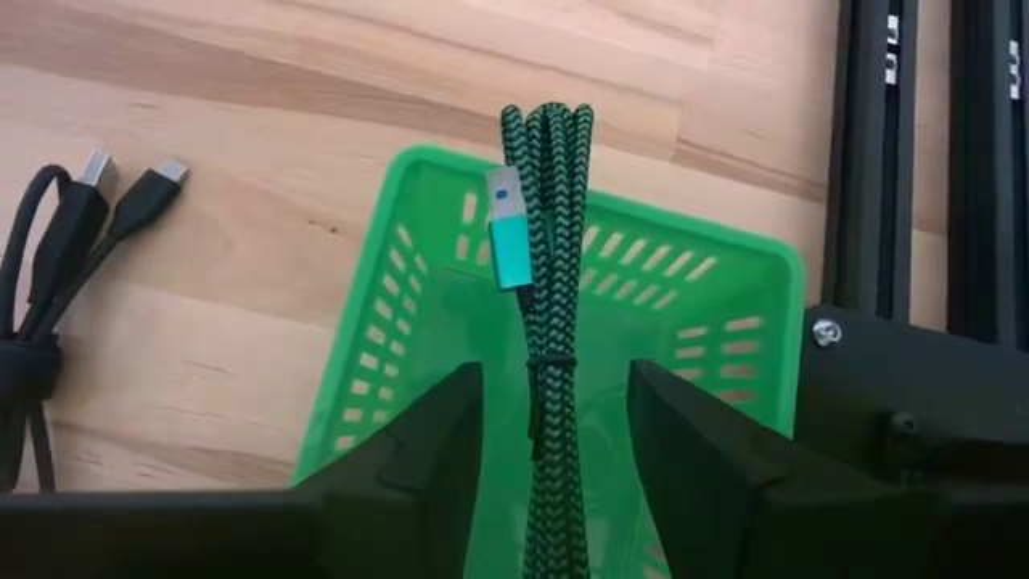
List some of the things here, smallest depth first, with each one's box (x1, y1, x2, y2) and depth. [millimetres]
green braided usb cable: [502, 103, 593, 579], 109 mm
black usb cable: [0, 153, 188, 492], 161 mm
green plastic basket: [294, 146, 804, 579], 163 mm
black metal rail: [822, 0, 918, 322], 197 mm
black metal rail: [947, 0, 1029, 351], 205 mm

